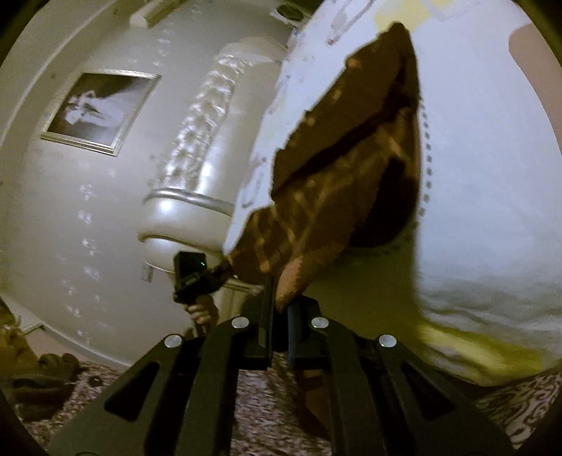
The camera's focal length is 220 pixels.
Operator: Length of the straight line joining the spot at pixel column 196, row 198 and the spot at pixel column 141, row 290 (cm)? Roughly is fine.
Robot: about 83 cm
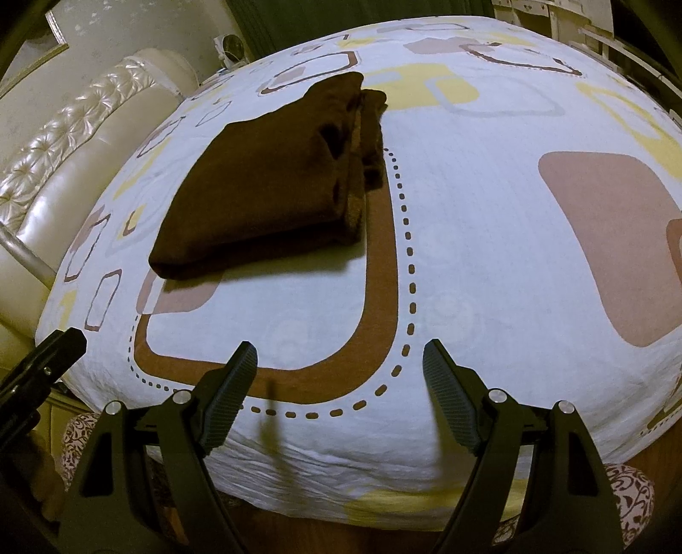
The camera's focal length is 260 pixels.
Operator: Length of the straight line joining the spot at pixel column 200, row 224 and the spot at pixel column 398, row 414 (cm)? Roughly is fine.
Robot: about 17 cm
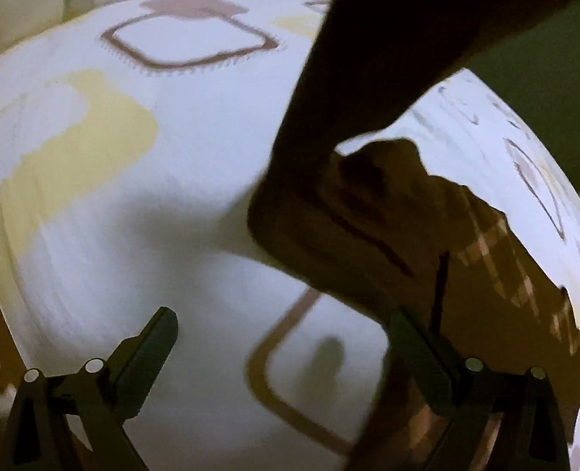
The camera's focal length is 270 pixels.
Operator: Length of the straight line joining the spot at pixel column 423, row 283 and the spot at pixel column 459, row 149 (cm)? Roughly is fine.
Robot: about 25 cm
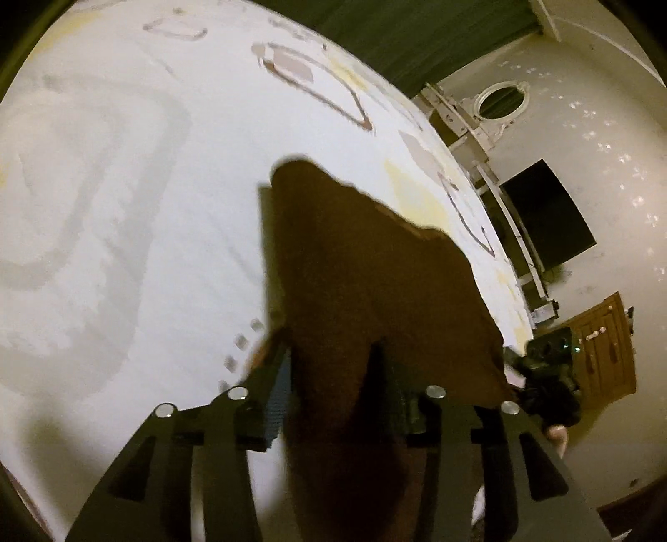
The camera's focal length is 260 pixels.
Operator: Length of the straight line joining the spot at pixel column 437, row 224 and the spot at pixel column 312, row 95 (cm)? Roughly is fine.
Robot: about 30 cm
